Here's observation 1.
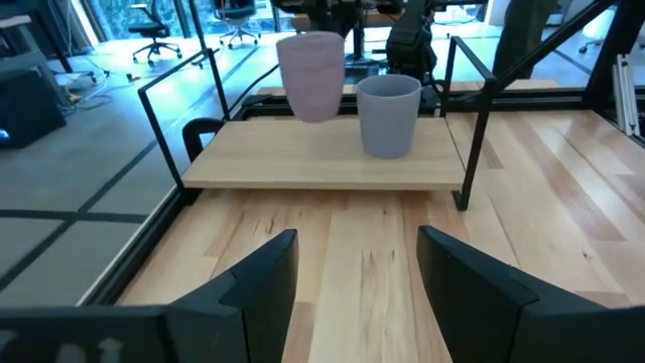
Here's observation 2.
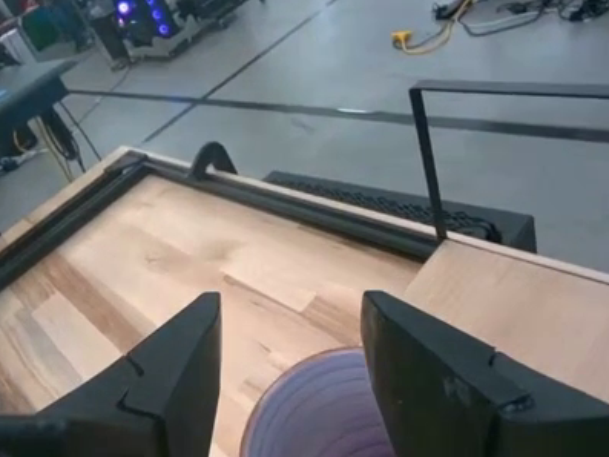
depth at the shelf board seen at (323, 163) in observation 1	48 centimetres
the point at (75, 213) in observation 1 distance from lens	180 centimetres
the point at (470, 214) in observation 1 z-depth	44 centimetres
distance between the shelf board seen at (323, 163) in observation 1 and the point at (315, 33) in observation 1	17 centimetres
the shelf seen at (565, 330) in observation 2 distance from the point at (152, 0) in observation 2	479 centimetres
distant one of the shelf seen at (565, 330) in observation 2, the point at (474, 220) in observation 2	the point at (474, 220) in observation 2
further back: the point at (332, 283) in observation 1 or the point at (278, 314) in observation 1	the point at (332, 283) in observation 1
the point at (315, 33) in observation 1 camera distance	39 centimetres
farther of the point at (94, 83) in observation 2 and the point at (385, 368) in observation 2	the point at (94, 83) in observation 2
